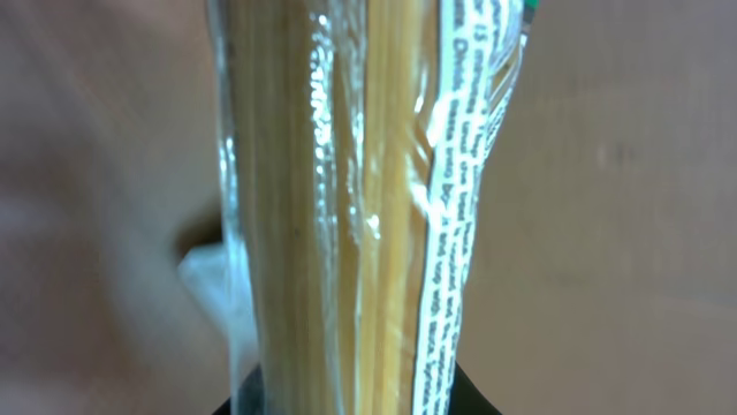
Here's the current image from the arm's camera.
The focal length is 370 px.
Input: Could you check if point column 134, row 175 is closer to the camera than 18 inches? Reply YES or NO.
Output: YES
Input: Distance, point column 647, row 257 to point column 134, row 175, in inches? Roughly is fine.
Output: ~13 inches
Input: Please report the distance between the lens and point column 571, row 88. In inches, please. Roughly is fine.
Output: ~9 inches
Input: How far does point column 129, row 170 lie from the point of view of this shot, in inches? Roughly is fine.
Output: ~9 inches
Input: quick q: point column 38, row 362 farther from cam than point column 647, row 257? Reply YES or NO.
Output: NO
